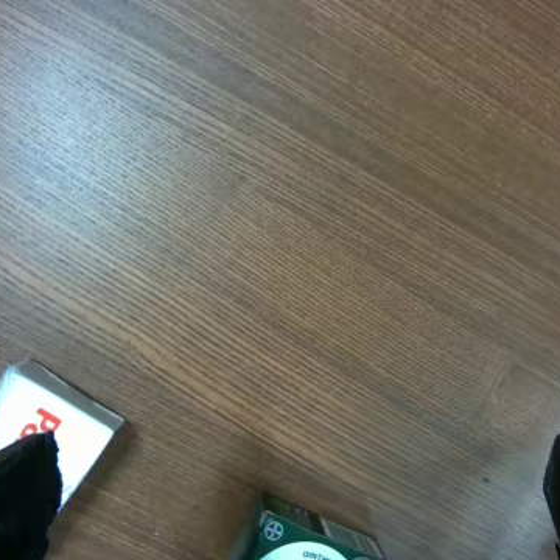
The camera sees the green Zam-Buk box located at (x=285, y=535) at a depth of 213 millimeters.
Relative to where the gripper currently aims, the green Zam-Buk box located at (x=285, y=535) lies 8 millimeters left and 118 millimeters down.
